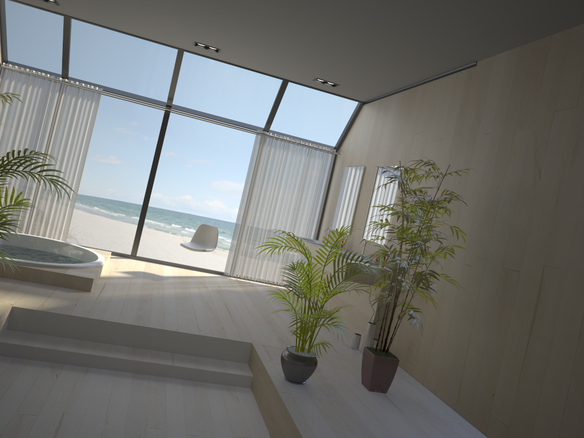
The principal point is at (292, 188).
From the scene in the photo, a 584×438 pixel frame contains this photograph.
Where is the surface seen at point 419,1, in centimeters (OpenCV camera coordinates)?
(89, -130, 351)

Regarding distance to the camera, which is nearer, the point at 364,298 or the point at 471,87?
the point at 471,87

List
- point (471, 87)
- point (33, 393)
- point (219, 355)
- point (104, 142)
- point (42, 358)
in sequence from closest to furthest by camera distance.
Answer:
point (33, 393) < point (42, 358) < point (219, 355) < point (471, 87) < point (104, 142)

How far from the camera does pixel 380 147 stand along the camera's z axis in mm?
5992

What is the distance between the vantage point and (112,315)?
159 inches

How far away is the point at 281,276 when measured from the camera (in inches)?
285

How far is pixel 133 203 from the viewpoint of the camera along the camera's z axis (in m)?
16.6

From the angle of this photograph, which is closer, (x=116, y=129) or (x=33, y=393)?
(x=33, y=393)

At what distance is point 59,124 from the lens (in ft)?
21.0

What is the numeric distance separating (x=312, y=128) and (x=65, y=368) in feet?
47.6

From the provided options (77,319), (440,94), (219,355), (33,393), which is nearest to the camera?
(33,393)

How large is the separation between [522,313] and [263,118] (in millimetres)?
14718

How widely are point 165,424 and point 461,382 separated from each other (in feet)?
6.79

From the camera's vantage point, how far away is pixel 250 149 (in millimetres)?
17311

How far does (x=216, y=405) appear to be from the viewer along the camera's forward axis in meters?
3.45

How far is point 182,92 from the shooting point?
16.9 meters

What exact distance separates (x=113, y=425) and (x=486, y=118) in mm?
3427

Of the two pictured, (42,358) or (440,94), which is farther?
(440,94)

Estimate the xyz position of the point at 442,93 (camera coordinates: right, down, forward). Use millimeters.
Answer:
(1445, -912, 4853)

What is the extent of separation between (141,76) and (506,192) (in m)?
14.8

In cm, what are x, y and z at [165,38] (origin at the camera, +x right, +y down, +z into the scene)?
(-148, -176, 592)

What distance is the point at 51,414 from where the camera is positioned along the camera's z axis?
284cm

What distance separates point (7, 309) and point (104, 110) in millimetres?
13436
